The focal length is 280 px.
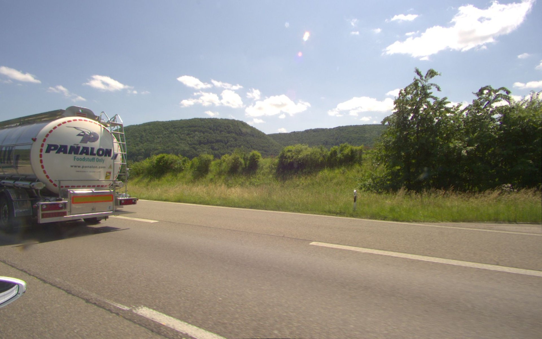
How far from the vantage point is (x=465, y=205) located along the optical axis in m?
12.7

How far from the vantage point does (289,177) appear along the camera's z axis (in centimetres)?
3104

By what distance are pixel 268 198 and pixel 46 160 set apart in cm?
972

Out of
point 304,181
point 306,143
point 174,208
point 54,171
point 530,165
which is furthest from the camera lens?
point 306,143

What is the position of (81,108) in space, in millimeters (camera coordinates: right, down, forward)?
(-5200, -1725, 7573)

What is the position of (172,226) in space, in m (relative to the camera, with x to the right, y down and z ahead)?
(-3.05, 1.54, 8.51)

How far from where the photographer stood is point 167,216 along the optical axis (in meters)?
10.9

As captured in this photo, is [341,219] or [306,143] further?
[306,143]

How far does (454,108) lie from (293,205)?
12.2 m

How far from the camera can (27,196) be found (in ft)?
24.6

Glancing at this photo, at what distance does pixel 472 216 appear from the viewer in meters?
10.6

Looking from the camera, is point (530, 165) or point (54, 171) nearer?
point (54, 171)

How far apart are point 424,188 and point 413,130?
13.9ft

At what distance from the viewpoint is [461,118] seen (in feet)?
55.0

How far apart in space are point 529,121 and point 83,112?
1990 cm

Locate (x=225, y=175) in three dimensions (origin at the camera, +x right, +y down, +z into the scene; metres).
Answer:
(-5.90, 0.09, 36.13)

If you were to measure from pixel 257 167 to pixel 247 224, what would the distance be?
1030 inches

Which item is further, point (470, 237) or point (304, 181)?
point (304, 181)

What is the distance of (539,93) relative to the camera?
15.2 m

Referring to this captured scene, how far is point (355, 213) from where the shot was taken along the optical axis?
11.5 metres

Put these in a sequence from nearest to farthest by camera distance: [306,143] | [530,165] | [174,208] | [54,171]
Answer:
[54,171] < [174,208] < [530,165] < [306,143]

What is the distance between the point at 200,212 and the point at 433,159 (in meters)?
14.4

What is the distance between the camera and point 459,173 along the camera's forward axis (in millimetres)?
16384
